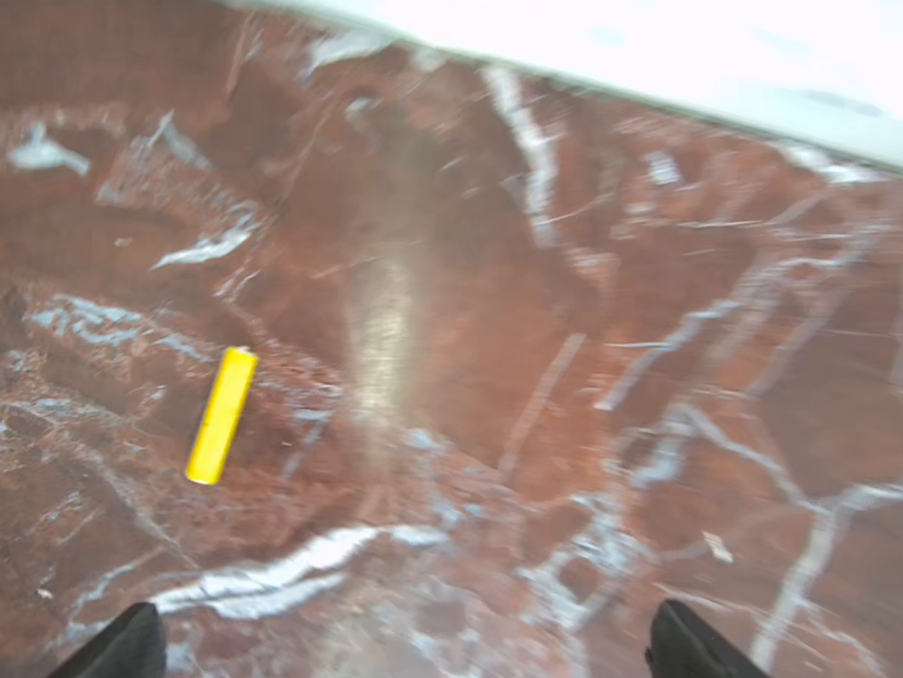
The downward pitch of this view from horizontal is 77°.
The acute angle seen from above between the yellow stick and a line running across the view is 71°.
